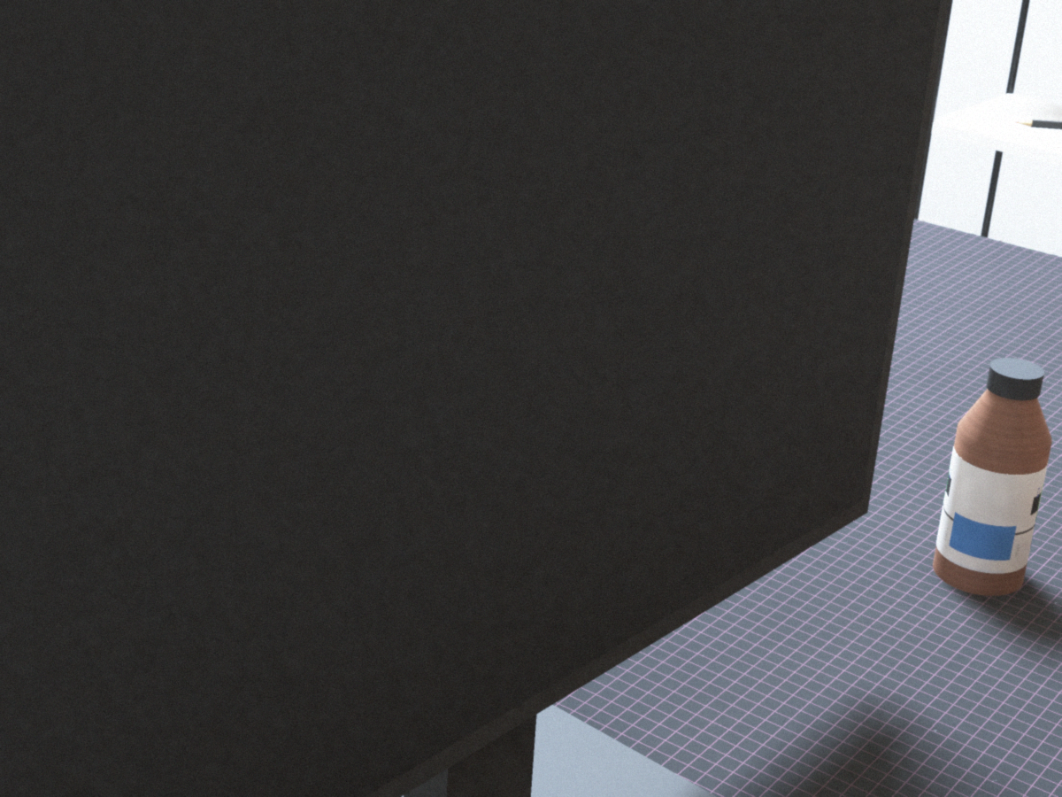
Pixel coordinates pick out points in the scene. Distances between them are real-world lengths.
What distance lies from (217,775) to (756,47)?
1.143ft

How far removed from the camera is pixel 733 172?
2.310 feet

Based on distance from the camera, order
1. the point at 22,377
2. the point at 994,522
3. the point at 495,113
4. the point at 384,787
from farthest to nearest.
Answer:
the point at 994,522
the point at 384,787
the point at 495,113
the point at 22,377

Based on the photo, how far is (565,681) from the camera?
2.406 ft

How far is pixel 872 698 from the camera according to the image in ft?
2.942

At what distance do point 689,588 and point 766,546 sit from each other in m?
0.062

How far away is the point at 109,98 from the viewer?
0.462 metres

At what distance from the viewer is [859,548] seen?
1.042 metres

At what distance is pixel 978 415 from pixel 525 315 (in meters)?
0.430

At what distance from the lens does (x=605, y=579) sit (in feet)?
2.398

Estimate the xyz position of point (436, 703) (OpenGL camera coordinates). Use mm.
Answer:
(-37, -118, -667)

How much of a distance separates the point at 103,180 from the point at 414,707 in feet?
0.878

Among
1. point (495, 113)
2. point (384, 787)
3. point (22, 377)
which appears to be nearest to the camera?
point (22, 377)

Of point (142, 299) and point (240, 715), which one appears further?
point (240, 715)

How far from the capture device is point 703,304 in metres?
0.719

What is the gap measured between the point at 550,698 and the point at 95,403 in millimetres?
299

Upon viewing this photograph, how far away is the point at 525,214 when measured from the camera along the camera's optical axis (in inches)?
24.06

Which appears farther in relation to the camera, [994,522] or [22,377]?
[994,522]

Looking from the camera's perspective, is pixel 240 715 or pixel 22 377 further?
pixel 240 715

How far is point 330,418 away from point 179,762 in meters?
0.124

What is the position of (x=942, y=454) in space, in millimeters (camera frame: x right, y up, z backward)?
(279, -38, -1168)

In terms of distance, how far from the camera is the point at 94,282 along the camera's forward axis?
47.8 cm

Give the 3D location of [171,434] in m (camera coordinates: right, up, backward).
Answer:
(-0.108, -0.011, -0.517)
